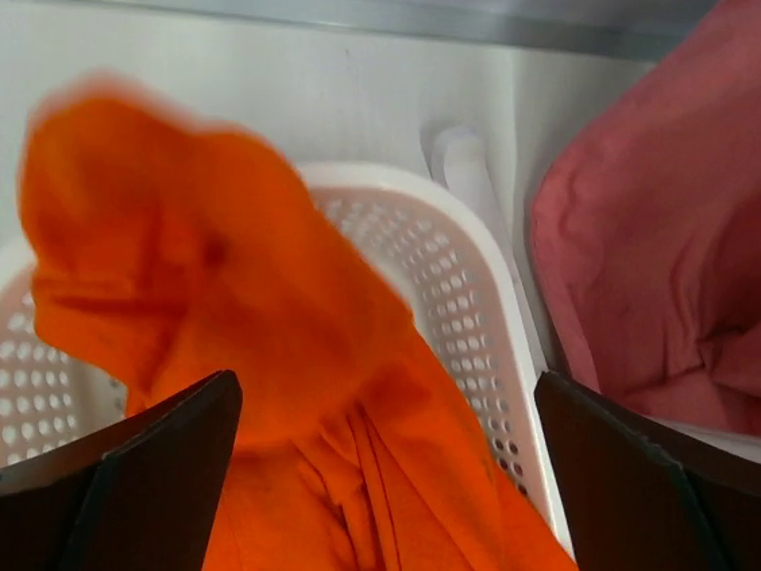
Q1. Would cropping away the left half of the photo leave the part of the basket located at x=33, y=398 in it?
A1. No.

Q2. To slide the basket located at x=33, y=398 to the horizontal centre of the photo, which way should it move, right or left?
A2. Right.

